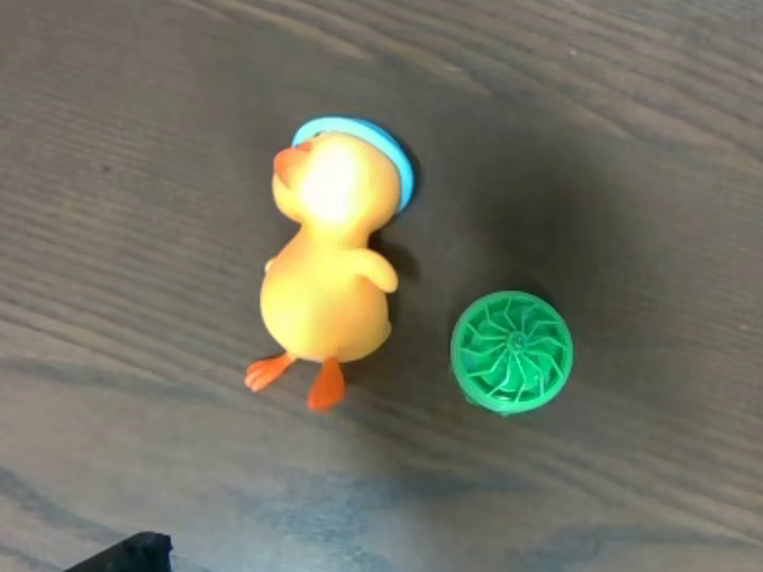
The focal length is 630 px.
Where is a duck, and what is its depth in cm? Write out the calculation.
Position in the image: (342, 171)
Endpoints: (312, 409), (351, 119)
Apparent size = √((351 − 312)² + (409 − 119)²) = 293 px
Physical size ≈ 11.9 cm
Distance from the camera = focal length × physical size / apparent size = 630 × 11.9 / 293 = 25.6 cm
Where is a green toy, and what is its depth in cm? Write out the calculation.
Position in the image: (511, 348)
Endpoints: (511, 291), (511, 413)
Apparent size = 413 − 291 = 122 px
Physical size ≈ 5.2 cm
Distance from the camera = focal length × physical size / apparent size = 630 × 5.2 / 122 = 26.9 cm
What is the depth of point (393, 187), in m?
0.27
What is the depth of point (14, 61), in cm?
29.6
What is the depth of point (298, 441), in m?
0.27
